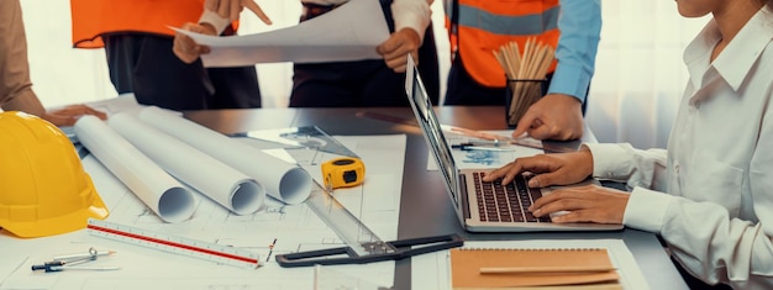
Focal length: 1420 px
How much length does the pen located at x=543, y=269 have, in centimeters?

18.7 centimeters.

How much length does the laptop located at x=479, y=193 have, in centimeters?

39.2 centimeters.

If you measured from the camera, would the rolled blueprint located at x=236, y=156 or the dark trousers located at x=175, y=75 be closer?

The rolled blueprint.

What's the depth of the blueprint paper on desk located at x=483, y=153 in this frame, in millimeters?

2619 millimeters.

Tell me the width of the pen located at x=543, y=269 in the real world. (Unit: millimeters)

7 millimeters.

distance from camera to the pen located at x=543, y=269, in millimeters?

1955 millimeters.

